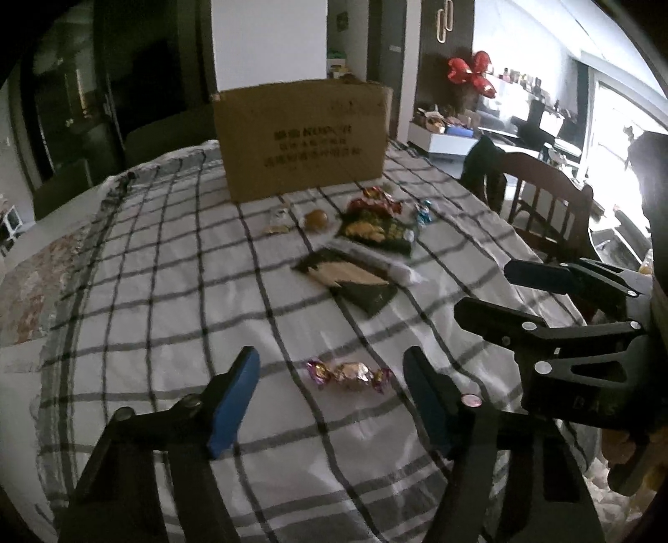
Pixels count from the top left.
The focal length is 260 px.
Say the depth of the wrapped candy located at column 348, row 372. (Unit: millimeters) 167 mm
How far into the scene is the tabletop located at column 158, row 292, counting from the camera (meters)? 0.228 m
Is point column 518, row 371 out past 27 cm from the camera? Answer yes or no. no
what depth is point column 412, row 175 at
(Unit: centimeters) 40.0 cm
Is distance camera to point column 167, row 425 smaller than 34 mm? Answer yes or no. no
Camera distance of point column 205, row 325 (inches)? 8.1 in
